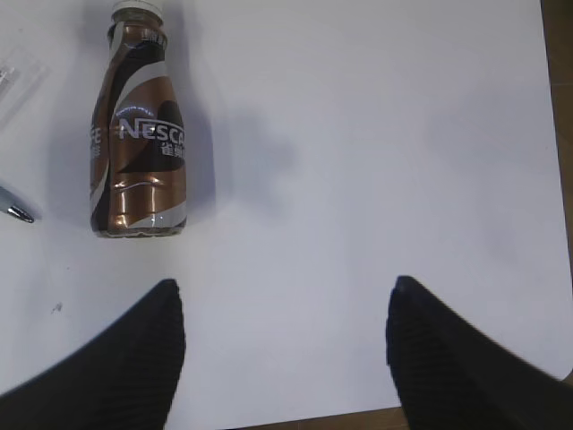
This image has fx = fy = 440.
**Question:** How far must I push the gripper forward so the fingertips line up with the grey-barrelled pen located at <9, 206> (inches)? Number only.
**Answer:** 6.9

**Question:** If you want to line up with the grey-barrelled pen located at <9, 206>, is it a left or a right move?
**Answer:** left

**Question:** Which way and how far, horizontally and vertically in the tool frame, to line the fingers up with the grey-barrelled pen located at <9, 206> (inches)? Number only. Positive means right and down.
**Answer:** -7.1, 2.2

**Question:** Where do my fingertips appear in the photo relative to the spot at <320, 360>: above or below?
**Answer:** above

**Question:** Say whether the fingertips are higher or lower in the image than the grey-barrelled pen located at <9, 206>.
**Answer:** lower

